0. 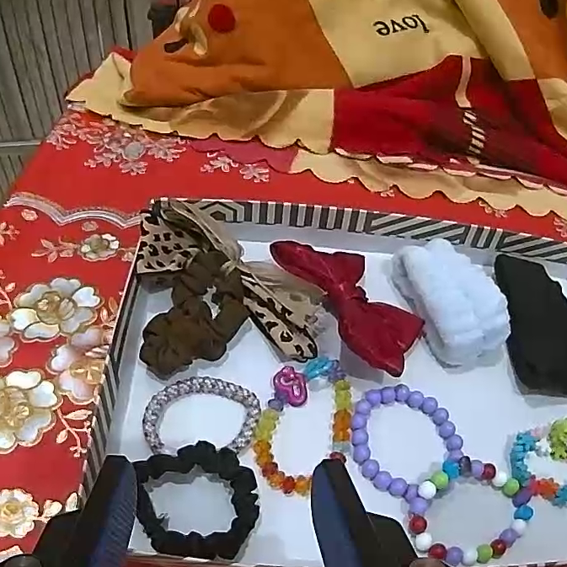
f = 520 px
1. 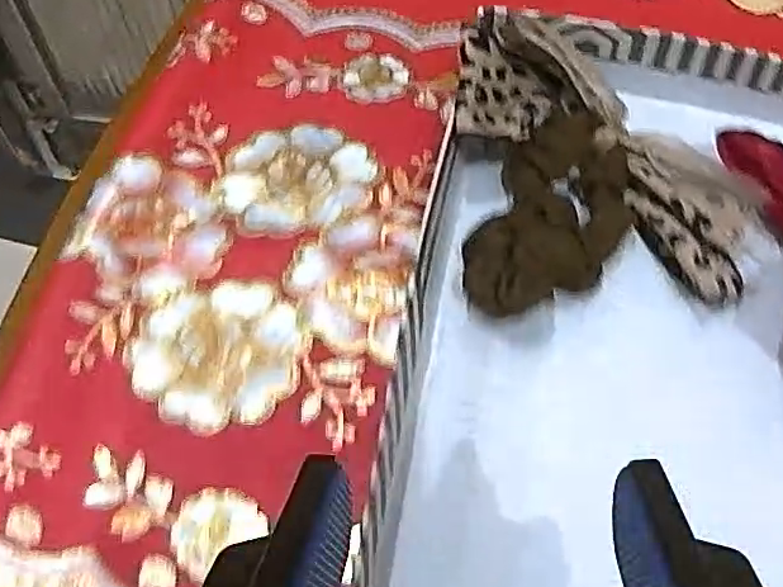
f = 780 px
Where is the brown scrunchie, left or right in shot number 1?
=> right
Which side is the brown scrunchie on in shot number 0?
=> left
